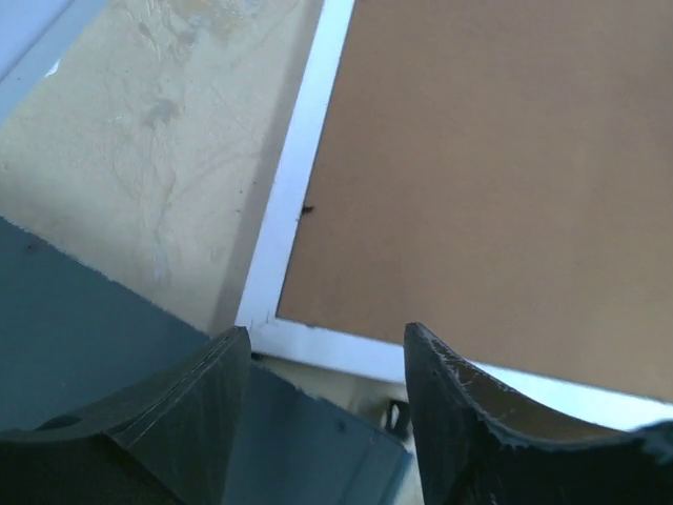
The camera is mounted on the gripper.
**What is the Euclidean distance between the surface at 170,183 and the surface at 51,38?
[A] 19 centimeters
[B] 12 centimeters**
[B] 12 centimeters

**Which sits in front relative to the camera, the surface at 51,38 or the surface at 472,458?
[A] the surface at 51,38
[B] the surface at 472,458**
[B] the surface at 472,458

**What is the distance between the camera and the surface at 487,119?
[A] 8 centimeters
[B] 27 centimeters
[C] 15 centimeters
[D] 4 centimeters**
[B] 27 centimeters

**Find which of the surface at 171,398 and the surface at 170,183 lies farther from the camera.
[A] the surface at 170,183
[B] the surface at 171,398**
[A] the surface at 170,183

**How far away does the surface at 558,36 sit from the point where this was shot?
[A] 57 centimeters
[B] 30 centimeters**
[B] 30 centimeters

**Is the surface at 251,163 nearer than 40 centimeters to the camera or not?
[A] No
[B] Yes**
[B] Yes

